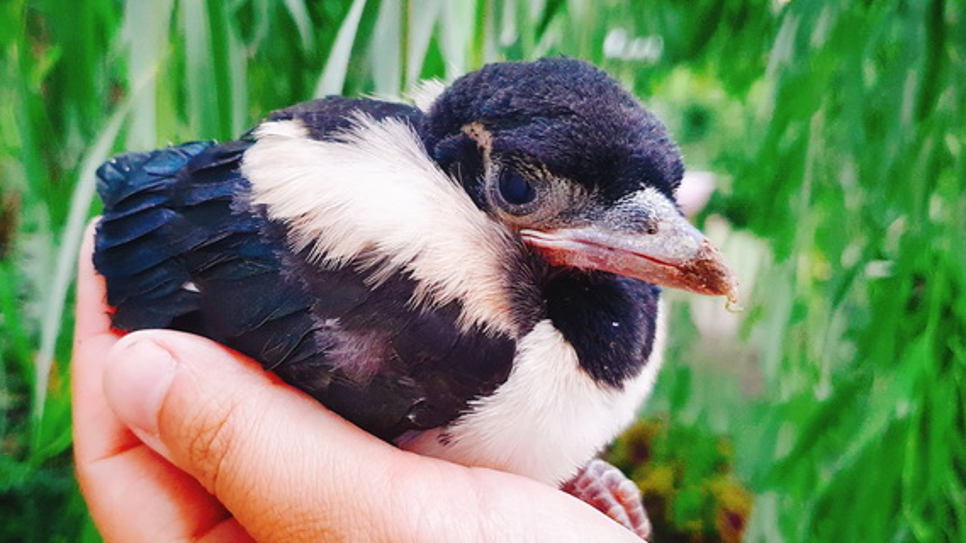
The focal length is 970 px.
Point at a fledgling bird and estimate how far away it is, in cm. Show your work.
Location: (426, 258)
Opposite edges: (101, 228), (732, 289)
Apparent size = √((732 - 101)² + (289 - 228)²) = 634 px
Real size ≈ 12.5 cm
Distance from the camera = focal length × real size / apparent size = 970 × 12.5 / 634 = 19.1 cm
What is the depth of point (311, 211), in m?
0.191
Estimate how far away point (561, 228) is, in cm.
19.2
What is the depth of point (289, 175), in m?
0.197
